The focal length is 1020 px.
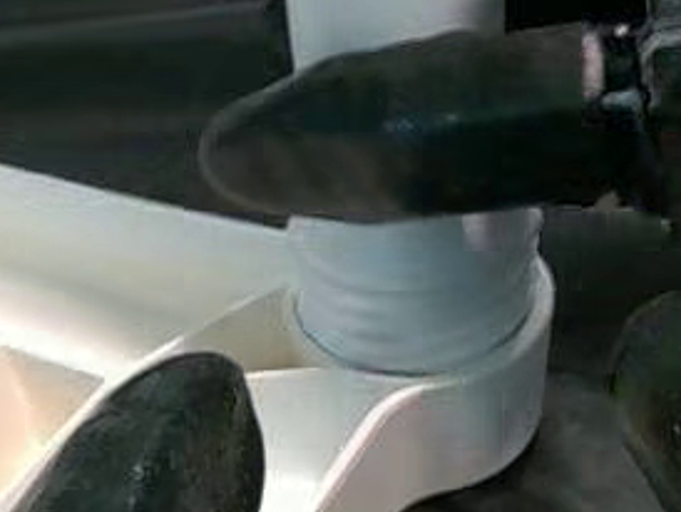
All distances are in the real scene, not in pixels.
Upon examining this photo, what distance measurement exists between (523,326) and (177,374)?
0.126m

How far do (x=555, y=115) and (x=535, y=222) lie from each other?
0.230ft

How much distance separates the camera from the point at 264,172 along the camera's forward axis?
153 millimetres

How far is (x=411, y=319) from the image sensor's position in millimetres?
193

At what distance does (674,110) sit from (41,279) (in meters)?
0.184

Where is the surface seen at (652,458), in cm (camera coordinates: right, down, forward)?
(2.9, 1.9, 9.5)

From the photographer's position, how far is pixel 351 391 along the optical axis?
0.198 m

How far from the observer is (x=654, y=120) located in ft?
0.439

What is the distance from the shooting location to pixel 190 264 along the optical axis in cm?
24.2

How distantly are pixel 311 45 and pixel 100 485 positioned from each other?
107 millimetres

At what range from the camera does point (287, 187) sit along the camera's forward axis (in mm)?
153

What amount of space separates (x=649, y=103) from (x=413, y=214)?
36 mm

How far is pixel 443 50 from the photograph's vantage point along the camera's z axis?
0.142 meters

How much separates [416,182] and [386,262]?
48 millimetres

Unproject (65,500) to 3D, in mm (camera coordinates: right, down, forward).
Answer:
(-19, 17, 71)

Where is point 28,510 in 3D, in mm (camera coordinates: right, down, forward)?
(-22, 18, 72)

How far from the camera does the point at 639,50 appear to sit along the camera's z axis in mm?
133

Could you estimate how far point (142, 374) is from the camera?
0.092 metres
